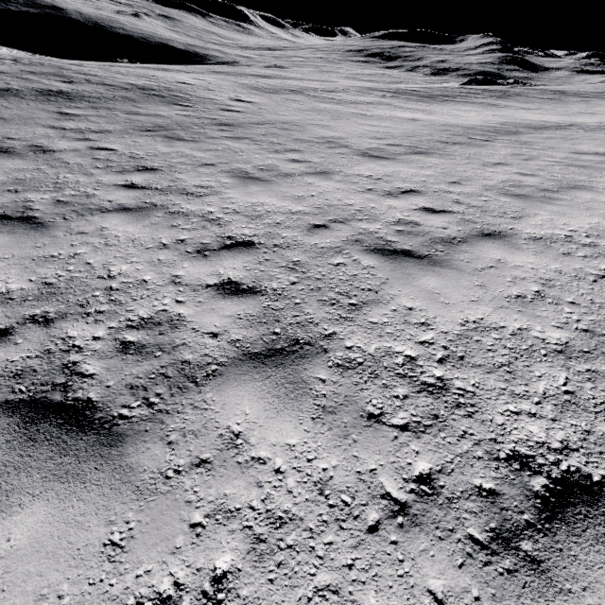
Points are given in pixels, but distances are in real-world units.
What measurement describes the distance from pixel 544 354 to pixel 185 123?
1252 cm

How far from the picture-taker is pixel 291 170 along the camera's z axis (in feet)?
24.3

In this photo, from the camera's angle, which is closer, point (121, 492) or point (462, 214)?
point (121, 492)

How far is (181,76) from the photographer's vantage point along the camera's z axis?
21.5m

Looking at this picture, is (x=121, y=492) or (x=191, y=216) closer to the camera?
(x=121, y=492)

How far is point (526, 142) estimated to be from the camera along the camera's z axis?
37.3ft

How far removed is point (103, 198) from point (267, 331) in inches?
180

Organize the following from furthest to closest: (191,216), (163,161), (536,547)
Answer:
(163,161)
(191,216)
(536,547)

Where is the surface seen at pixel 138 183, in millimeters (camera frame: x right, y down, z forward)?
(-3325, -2405, 6133)

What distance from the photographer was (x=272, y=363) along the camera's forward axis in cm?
275

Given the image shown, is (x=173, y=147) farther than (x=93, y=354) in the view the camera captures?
Yes

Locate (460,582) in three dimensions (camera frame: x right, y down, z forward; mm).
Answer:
(823, 1458, 1573)

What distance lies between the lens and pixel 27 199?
5.21 meters

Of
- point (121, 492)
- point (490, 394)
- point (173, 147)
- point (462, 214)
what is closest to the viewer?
point (121, 492)

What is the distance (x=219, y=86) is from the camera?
1919 centimetres

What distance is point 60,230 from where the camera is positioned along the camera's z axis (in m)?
4.52

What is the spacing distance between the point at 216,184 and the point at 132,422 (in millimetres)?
5325

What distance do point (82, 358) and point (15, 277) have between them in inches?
73.2

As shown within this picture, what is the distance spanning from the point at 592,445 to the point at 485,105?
29.5 m

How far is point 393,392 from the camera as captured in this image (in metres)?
2.48

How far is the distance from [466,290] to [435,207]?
9.04 feet

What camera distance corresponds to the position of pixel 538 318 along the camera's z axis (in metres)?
3.22

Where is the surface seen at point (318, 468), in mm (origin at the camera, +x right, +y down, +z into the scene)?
(104, 1111, 2025)
